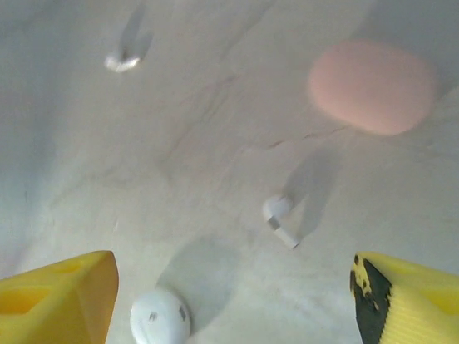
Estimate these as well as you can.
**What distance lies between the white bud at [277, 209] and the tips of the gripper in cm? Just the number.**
11.0

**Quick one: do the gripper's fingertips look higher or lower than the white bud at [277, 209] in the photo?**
lower

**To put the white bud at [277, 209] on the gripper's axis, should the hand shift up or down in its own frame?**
down

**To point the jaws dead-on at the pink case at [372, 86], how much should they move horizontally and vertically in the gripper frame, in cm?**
6.8 right, 2.8 up

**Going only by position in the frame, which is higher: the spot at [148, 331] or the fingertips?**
the fingertips

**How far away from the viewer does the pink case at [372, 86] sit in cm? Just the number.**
15.8

